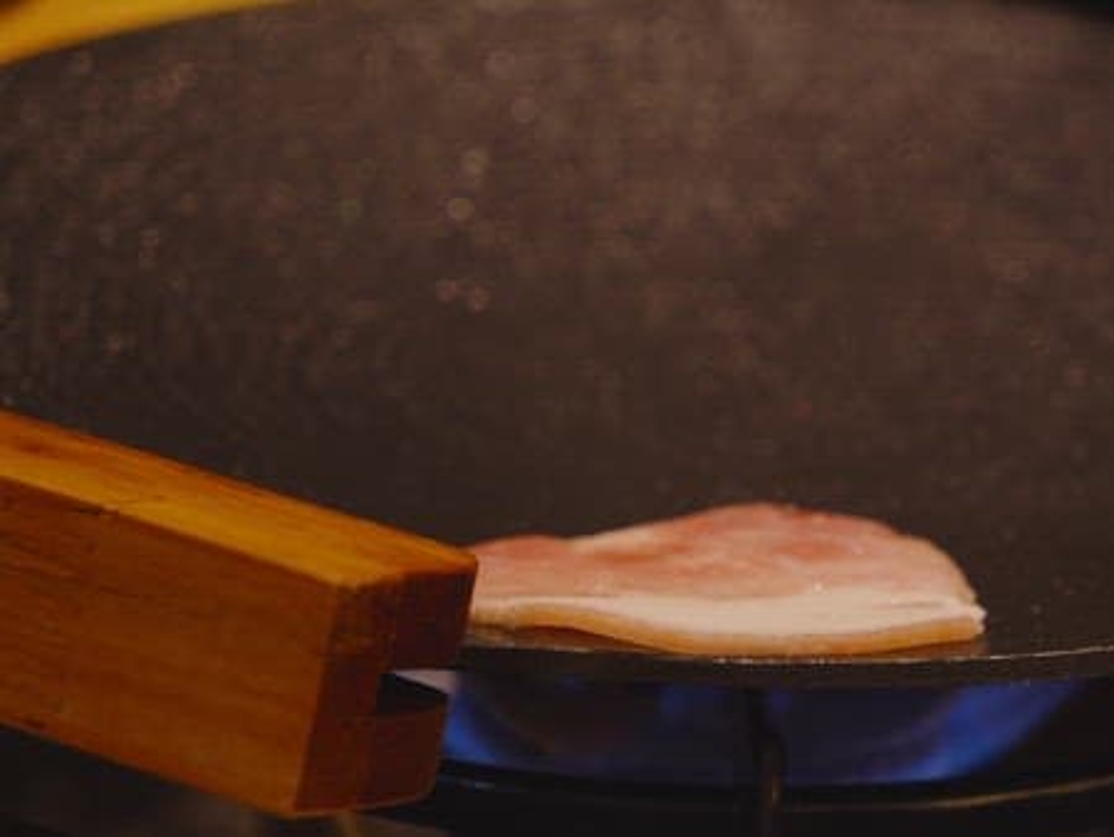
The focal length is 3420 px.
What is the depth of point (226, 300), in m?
0.75
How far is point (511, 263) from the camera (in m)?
0.80
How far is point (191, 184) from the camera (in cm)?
77.4
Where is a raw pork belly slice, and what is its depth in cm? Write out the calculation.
Location: (731, 583)
Opposite edges: (479, 578), (974, 598)
Size in pixels = √((974 - 479)² + (598 - 578)²) = 495 px
Real size ≈ 8.5 cm
Depth = focal length × real size / size in pixels = 3420 × 8.5 / 495 = 58.7 cm
